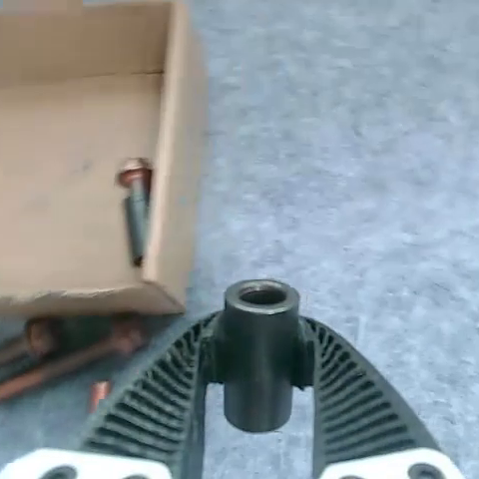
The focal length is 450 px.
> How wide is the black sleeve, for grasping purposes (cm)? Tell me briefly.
2.4 cm, roughly.
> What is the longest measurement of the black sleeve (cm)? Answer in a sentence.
I'd guess 3.9 cm.
